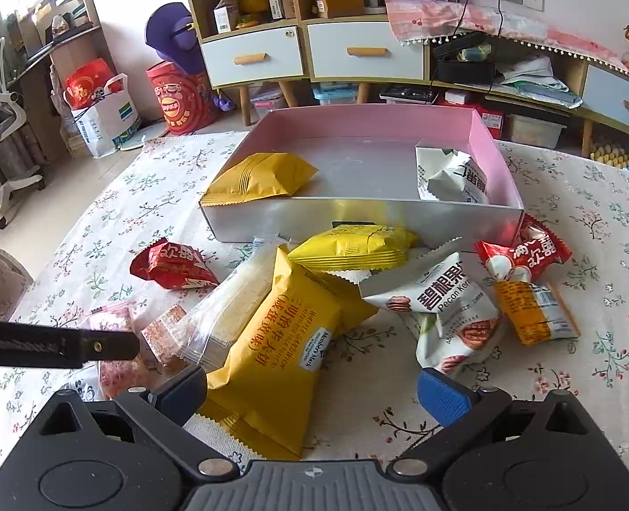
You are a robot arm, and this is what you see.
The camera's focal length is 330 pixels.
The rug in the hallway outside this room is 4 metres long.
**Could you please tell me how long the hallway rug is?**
The hallway rug is 4 metres long.

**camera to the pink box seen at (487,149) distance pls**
approximately 28.7 cm

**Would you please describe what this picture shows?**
Several colourful packets lie in and around an open pink and silver box on a floral tablecloth, with a dark gripper in the foreground and drawers behind.

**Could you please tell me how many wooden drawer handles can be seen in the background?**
Two wooden drawer handles can be seen.

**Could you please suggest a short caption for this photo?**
Snack packs around an open box

